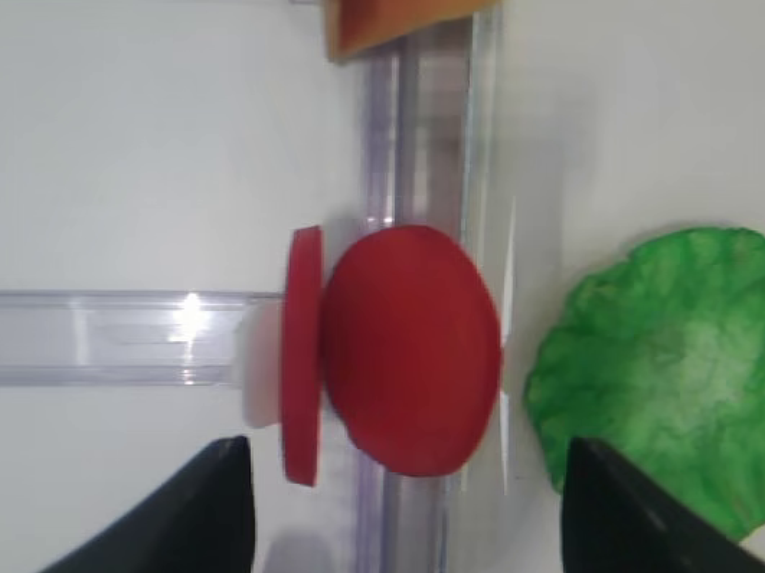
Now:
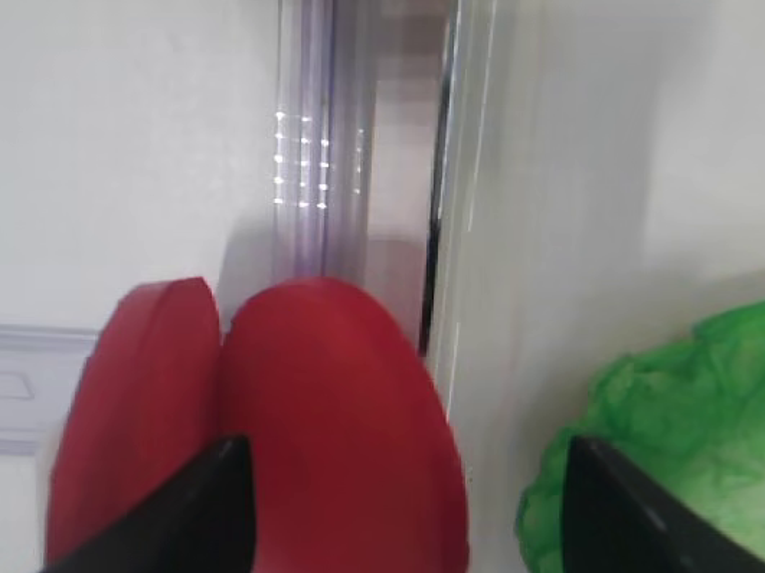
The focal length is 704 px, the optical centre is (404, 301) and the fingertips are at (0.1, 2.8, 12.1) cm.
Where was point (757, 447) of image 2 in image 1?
[677, 333]
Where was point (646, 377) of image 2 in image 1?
[600, 290]
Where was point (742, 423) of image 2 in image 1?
[665, 318]
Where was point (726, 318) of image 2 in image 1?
[648, 246]
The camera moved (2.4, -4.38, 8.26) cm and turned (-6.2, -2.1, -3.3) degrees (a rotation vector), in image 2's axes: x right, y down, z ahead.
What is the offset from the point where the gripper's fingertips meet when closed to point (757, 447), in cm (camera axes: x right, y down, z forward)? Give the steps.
Match in image 1: (677, 333)
Lens distortion: small
Corrected for the turn = (677, 333) rotated by (6.2, 2.1, 3.3) degrees = (707, 273)
Disparity in y = 273 − 447 = -174 px
Pixels from centre = 273 − 301 = -28 px
Depth = (focal length × move down − pixels from centre × move ahead) / disparity = (704 × (-4.38) − (-28) × 8.26) / (-174) = (-3083.52 − (-231.28)) / (-174) = -2852.24 / (-174) = 16.4 cm
Right of the camera ≈ 8.1 cm
Down from the camera ≈ 3.3 cm
Offset = (right, down, depth) − fingertips = (8.1, 3.3, 16.4) − (0.1, 2.8, 12.1) = (8.0, 0.5, 4.3) cm
Between the fingers? no
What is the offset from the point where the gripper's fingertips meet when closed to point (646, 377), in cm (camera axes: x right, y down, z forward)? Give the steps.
Match in image 1: (600, 290)
Lens distortion: small
Corrected for the turn = (600, 290) rotated by (6.2, 2.1, 3.3) degrees = (632, 225)
Disparity in y = 225 − 377 = -152 px
Pixels from centre = 225 − 301 = -76 px
Depth = (focal length × move down − pixels from centre × move ahead) / disparity = (704 × (-4.38) − (-76) × 8.26) / (-152) = (-3083.52 − (-627.76)) / (-152) = -2455.76 / (-152) = 16.2 cm
Right of the camera = (x − centre x) × depth / focal length = (646 − 404) × 16.2 / 704 = 5.6 cm
Down from the camera = (y − centre y) × depth / focal length = (377 − 301) × 16.2 / 704 = 1.7 cm
Offset = (right, down, depth) − fingertips = (5.6, 1.7, 16.2) − (0.1, 2.8, 12.1) = (5.5, -1.1, 4.1) cm
Between the fingers? no
